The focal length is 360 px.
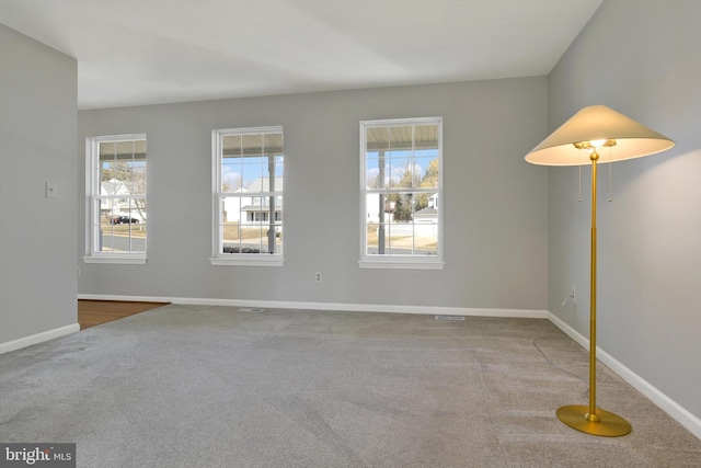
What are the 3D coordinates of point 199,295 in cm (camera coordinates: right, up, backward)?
(-198, -81, -479)

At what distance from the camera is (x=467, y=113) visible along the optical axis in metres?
4.14

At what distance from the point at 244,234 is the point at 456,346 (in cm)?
303

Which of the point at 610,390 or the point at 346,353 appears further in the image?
the point at 346,353

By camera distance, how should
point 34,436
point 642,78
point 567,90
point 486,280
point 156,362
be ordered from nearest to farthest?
point 34,436 → point 642,78 → point 156,362 → point 567,90 → point 486,280

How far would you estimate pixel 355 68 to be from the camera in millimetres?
3791

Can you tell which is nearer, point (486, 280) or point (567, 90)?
point (567, 90)

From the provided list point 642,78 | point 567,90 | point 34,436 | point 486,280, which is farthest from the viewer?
point 486,280

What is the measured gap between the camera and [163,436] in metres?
1.73

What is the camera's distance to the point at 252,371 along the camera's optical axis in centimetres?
256

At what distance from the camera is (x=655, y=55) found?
6.80ft

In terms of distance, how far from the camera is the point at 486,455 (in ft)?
5.23

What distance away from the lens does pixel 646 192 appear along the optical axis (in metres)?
2.17

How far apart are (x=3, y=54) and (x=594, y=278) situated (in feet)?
14.9

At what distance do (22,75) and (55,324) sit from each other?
86.7 inches

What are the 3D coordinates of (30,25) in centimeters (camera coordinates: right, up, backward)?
(-262, 170, -298)

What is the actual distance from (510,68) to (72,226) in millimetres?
4673

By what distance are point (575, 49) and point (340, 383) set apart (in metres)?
3.40

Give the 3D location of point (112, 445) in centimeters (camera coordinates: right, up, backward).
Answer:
(-109, -96, -166)

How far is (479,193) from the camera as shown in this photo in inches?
162

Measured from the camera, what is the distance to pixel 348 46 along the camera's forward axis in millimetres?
3332

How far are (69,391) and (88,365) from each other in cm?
48

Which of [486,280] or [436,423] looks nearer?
[436,423]
